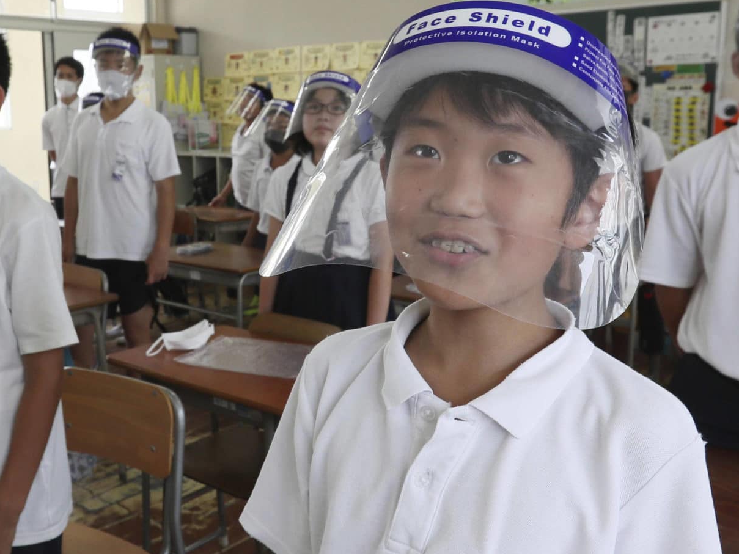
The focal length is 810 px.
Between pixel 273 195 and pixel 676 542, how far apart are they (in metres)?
2.67

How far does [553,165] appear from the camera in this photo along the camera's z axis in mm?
652

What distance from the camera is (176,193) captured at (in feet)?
24.5

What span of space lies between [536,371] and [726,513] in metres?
0.90

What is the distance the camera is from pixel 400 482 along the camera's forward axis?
0.72 m

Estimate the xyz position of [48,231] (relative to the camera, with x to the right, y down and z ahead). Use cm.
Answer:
(-56, -8, 139)

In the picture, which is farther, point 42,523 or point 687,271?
point 687,271

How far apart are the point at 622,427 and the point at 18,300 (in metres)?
1.07

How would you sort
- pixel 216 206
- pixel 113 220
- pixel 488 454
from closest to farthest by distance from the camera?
pixel 488 454
pixel 113 220
pixel 216 206

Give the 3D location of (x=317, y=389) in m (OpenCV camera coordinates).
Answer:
(-0.05, 0.12, 0.83)

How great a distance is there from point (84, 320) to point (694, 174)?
237 centimetres

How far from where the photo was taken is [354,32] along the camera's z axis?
6.41 m

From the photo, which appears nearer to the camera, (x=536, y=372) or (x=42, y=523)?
(x=536, y=372)

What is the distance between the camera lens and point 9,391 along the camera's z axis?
1.39 meters

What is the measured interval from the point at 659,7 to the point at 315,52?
282cm

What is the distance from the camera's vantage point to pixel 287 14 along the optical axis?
6875 mm

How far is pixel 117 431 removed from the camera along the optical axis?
65.6 inches

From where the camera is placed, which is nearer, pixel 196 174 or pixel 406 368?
pixel 406 368

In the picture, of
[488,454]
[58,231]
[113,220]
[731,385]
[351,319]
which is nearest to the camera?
[488,454]

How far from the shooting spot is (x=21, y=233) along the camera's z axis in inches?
53.7

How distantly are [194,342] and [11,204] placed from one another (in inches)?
39.4

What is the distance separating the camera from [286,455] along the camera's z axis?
0.85 m

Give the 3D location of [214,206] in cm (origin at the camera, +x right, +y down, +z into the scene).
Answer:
(-119, -53, 616)
